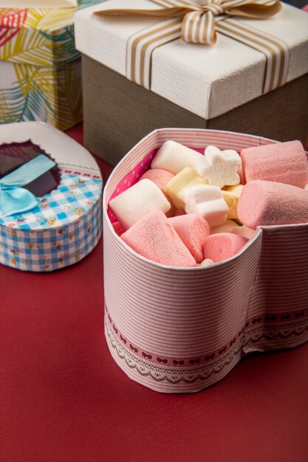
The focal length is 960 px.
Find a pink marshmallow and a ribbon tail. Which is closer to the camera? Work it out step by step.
Pink marshmallow: at (158, 241), depth ≈ 46.5 cm
Ribbon tail: at (148, 12), depth ≈ 57.6 cm
Comparison: 46.5 < 57.6
Answer: pink marshmallow
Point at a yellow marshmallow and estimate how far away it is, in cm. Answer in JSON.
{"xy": [182, 184], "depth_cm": 50.8}
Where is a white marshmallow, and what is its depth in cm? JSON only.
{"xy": [138, 202], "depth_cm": 48.6}
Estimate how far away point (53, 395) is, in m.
0.491
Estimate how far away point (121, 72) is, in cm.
57.9
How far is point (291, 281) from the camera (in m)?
0.489
